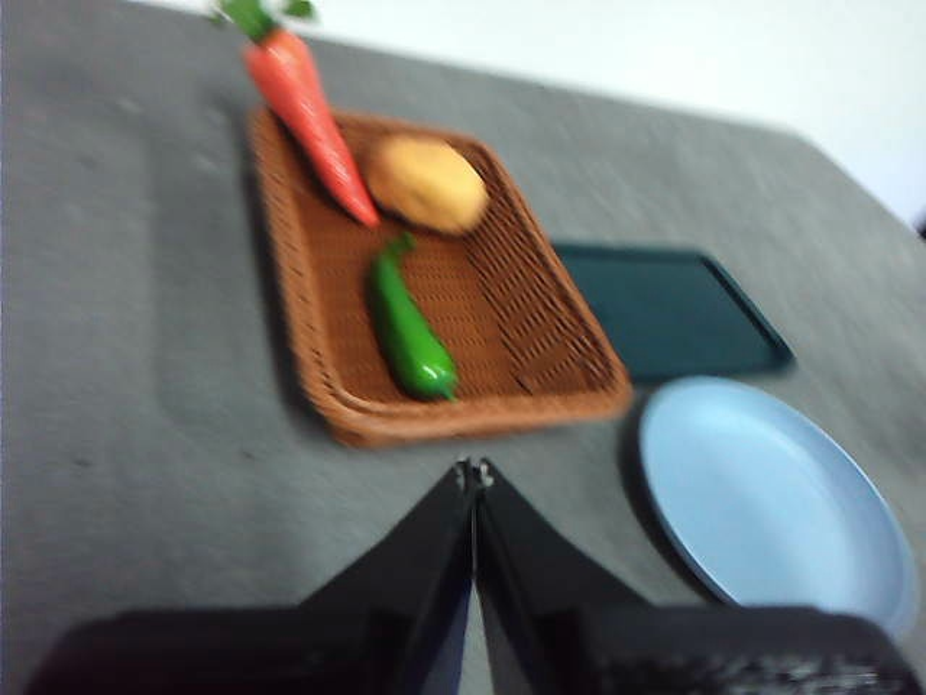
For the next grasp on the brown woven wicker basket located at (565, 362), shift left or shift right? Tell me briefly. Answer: Easy: right.
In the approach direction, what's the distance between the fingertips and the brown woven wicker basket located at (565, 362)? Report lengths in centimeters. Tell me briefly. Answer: 27.6 centimeters ahead.
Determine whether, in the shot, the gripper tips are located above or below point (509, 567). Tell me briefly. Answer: In the shot, the gripper tips are above point (509, 567).
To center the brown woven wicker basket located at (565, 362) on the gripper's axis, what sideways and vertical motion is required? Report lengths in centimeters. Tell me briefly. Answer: Move 5.8 centimeters to the right and 8.4 centimeters down.
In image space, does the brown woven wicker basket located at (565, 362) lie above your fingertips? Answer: Yes.
